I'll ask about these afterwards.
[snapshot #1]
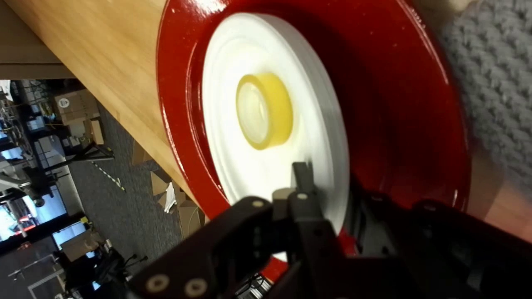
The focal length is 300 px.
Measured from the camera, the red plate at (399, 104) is fifteen centimetres away.
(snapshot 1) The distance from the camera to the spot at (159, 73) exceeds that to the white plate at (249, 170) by five centimetres.
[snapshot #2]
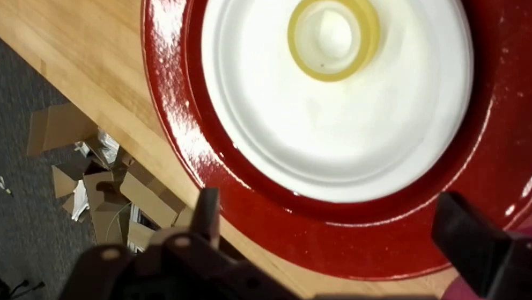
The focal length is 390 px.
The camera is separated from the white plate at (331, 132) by twenty-five centimetres.
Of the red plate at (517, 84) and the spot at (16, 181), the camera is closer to the red plate at (517, 84).
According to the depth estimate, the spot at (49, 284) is three hundred seventy-eight centimetres from the camera.
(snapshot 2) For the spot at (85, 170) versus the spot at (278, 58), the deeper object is the spot at (85, 170).
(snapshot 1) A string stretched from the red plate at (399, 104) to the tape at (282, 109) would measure six centimetres.
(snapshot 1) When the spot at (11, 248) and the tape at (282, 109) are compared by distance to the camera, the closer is the tape at (282, 109).
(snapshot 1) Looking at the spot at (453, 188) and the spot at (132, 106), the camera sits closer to the spot at (453, 188).
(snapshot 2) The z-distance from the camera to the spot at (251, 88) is twenty-eight centimetres.
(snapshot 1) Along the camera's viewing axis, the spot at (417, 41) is thirteen centimetres out.
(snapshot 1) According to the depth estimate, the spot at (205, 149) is thirty centimetres from the camera.
